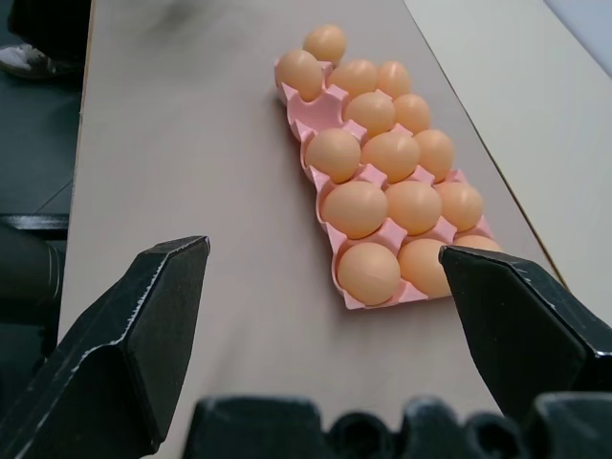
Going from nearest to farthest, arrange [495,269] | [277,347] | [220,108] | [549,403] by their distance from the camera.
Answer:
[549,403] < [495,269] < [277,347] < [220,108]

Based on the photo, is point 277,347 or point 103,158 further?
point 103,158

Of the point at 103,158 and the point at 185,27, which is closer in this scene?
the point at 103,158

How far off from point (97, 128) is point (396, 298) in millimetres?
236

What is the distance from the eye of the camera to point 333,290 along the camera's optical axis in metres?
0.252

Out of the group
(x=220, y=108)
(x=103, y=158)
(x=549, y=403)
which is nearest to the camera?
(x=549, y=403)

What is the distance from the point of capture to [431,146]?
29.8 cm

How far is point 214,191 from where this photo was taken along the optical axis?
0.266m

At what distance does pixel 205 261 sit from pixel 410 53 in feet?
1.476

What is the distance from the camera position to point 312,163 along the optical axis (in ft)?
0.871

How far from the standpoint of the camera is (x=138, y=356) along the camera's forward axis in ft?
0.194

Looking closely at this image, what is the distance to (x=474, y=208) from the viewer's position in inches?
10.91

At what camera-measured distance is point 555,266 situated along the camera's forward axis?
328 mm

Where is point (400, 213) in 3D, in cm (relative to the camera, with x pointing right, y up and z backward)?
(6.7, 1.0, -26.0)

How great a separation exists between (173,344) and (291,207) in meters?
0.209

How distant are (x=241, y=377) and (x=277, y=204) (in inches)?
4.89

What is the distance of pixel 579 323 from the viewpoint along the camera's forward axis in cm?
6.1

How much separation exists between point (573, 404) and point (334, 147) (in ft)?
0.738

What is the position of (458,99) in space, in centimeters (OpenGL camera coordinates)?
(17.8, 14.7, -43.1)

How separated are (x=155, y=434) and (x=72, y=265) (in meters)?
0.177

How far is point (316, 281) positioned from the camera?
0.827ft

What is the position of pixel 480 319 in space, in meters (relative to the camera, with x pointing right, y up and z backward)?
(0.040, -0.021, -0.084)
